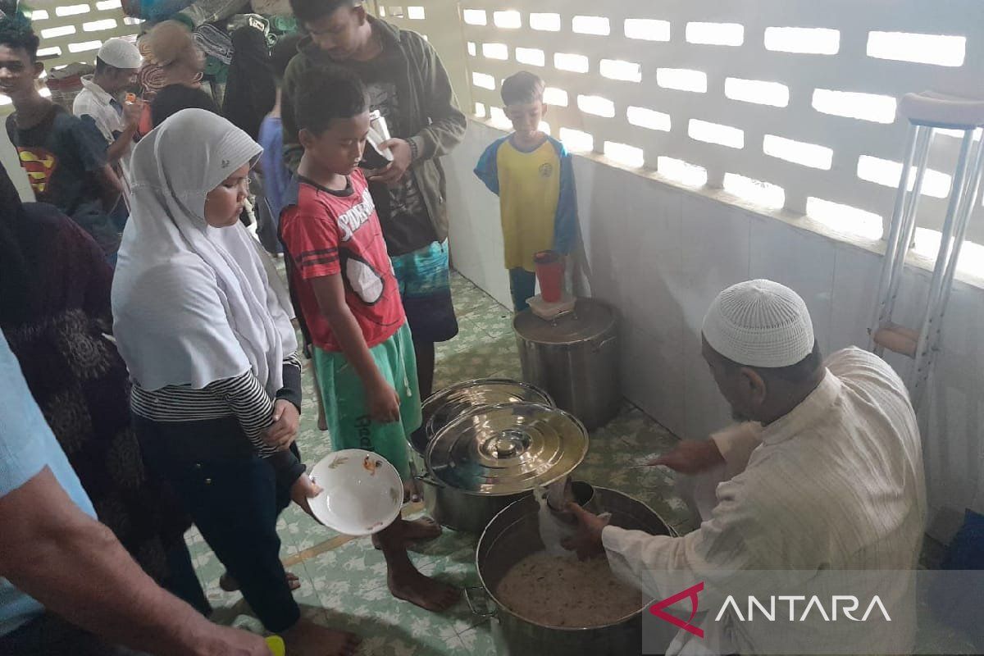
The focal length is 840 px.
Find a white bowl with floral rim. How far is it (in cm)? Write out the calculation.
Location: (356, 492)
Edges: (311, 477), (402, 506)
Apparent size = √((402 - 311)² + (506 - 477)²) = 96 px
True size ≈ 23.6 cm
Depth = focal length × true size / apparent size = 840 × 23.6 / 96 = 206.5 cm
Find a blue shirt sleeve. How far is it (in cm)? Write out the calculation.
Location: (566, 203)
Edges: (562, 143), (566, 254)
Apparent size = √((566 - 562)² + (254 - 143)²) = 111 px
True size ≈ 37.8 cm
Depth = focal length × true size / apparent size = 840 × 37.8 / 111 = 286.1 cm
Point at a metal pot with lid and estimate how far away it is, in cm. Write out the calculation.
Location: (498, 460)
Edges: (425, 498), (579, 421)
Apparent size = √((579 - 425)² + (498 - 421)²) = 172 px
True size ≈ 47.4 cm
Depth = focal length × true size / apparent size = 840 × 47.4 / 172 = 231.5 cm
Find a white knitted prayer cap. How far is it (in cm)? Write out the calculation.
Location: (759, 325)
Edges: (704, 316), (812, 334)
Apparent size = √((812 - 704)² + (334 - 316)²) = 109 px
True size ≈ 18.6 cm
Depth = focal length × true size / apparent size = 840 × 18.6 / 109 = 143.3 cm
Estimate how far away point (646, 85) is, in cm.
248.8
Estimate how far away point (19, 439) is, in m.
1.139
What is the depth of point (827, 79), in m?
1.957
